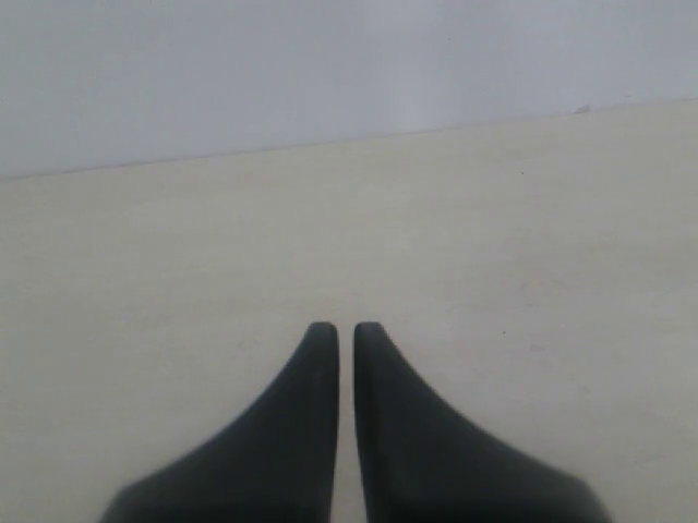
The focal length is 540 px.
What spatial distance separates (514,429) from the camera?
1.036 feet

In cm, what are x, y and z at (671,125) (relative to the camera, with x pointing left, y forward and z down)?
(-38.3, 64.1, -13.2)

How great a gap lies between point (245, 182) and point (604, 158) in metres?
0.39

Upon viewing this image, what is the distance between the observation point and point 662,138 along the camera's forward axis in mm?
613

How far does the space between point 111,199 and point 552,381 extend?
44.4 cm

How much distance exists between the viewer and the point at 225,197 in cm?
54.4

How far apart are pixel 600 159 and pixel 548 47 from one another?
5.21 inches

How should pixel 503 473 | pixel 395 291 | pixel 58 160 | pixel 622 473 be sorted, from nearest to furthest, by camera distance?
1. pixel 503 473
2. pixel 622 473
3. pixel 395 291
4. pixel 58 160

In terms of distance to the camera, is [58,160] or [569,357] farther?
[58,160]

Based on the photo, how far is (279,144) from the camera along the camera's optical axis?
601 millimetres

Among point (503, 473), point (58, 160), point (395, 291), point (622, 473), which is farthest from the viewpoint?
point (58, 160)

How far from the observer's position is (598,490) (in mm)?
285

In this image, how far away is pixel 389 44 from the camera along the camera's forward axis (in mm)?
550

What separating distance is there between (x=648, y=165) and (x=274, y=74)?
1.313 feet

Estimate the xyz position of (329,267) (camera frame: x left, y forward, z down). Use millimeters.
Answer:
(14, 448, 25)

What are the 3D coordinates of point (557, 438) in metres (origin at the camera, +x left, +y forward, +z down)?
(-0.121, 0.310, 0.115)

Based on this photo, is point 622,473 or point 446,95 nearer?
point 622,473

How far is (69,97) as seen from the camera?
1.772 feet

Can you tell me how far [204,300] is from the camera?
1.389ft

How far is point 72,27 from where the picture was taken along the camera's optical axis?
50.3 cm

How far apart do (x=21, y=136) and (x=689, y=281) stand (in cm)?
62.8

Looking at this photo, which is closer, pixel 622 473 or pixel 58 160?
pixel 622 473

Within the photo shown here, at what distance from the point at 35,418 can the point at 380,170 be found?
0.38m
